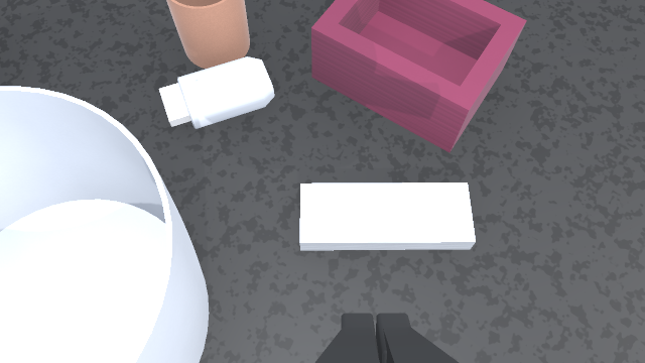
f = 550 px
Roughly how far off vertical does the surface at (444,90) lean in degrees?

89

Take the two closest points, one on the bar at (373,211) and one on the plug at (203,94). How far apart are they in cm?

4.7

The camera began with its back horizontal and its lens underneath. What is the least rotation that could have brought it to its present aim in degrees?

26

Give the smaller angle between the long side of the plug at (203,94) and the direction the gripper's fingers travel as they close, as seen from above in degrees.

22

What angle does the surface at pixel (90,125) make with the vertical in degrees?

1

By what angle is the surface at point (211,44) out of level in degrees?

89

